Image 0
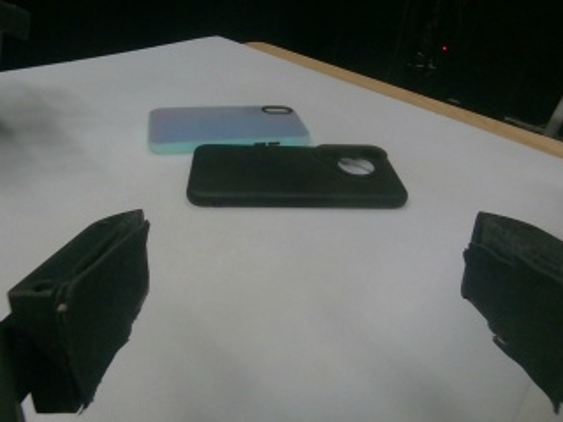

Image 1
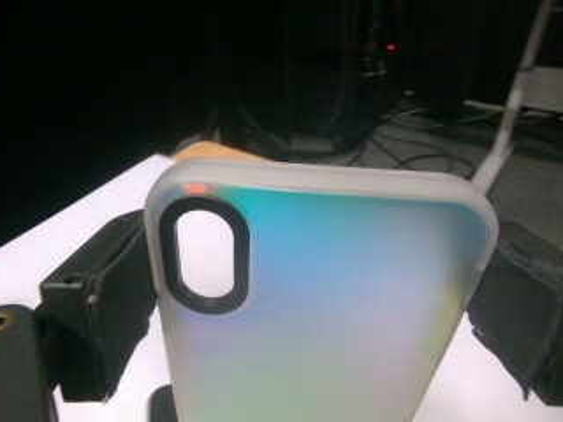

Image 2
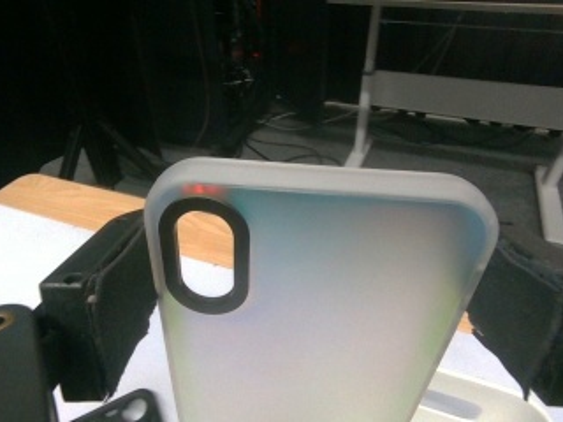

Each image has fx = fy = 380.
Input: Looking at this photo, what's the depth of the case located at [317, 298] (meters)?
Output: 0.082
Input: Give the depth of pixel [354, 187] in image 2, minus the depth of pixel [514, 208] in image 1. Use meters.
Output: -1.330
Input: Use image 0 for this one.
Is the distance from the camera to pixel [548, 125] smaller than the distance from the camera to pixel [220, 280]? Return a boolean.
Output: false
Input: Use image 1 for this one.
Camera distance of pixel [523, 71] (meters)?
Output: 1.364
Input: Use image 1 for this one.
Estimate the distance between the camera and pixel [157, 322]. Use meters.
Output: 0.359
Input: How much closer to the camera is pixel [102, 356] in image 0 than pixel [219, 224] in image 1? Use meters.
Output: 0.396
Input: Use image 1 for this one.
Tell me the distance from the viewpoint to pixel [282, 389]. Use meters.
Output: 0.098
